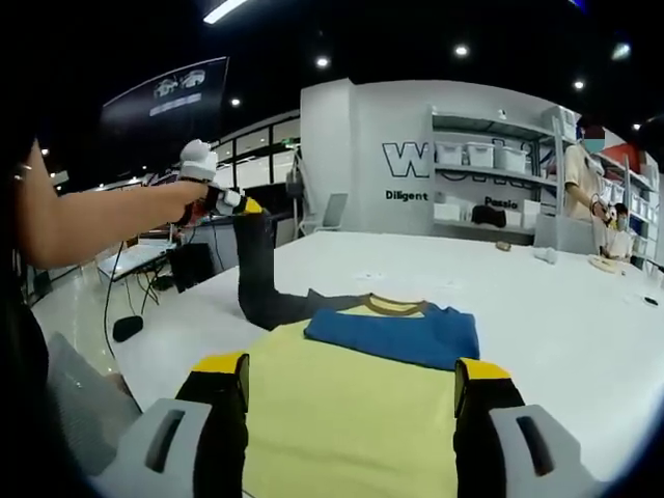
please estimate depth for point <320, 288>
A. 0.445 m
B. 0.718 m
A
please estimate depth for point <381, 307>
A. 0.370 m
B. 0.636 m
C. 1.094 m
A
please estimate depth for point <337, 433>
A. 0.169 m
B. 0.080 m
A
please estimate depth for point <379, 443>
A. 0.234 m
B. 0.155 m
B
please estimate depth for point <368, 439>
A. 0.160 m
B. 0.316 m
A
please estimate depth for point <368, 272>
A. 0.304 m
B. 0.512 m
B
